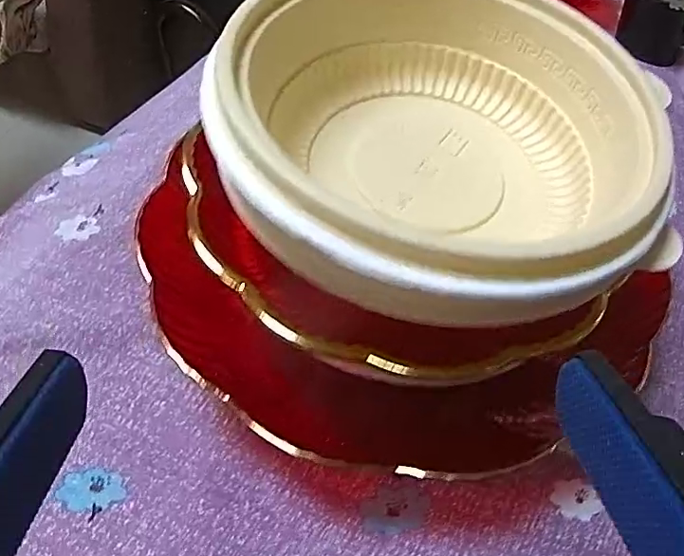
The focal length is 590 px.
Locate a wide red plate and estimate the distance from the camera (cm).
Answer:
(375, 423), 16.3 cm

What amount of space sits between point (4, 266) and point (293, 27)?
0.550 ft

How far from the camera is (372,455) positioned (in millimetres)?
155

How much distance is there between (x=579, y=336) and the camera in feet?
0.525

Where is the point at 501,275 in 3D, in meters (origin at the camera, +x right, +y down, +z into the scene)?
(0.036, 0.000, 0.128)

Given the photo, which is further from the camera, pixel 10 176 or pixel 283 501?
pixel 10 176

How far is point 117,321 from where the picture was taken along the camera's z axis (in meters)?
0.224

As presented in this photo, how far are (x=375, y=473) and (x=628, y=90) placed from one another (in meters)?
0.156

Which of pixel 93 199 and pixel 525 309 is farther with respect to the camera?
pixel 93 199

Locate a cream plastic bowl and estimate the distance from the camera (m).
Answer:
(451, 139), 0.211 m

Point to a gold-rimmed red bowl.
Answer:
(327, 309)

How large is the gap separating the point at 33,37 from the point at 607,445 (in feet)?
5.190

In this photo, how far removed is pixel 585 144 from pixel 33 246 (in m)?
0.237

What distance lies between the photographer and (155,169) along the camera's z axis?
0.276 m

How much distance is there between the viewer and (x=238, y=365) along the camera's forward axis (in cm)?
17.0

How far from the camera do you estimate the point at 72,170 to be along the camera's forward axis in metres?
0.279

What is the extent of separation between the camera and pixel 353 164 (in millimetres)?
199

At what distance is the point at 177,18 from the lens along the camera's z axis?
4.202ft

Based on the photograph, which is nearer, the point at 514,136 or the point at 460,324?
the point at 460,324

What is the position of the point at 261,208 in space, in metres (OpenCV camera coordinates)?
(-0.019, -0.016, 0.134)
